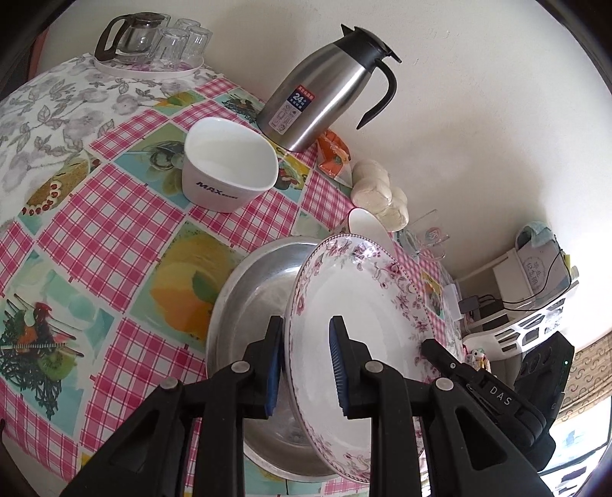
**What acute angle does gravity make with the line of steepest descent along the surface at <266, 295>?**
About 85 deg.

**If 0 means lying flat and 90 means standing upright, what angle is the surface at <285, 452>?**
About 37 deg.

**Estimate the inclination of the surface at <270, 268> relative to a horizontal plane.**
About 49 deg.

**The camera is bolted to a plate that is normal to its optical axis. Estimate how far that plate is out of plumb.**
About 41 deg.

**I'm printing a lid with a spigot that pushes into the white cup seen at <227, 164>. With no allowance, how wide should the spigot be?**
About 10.4 cm.

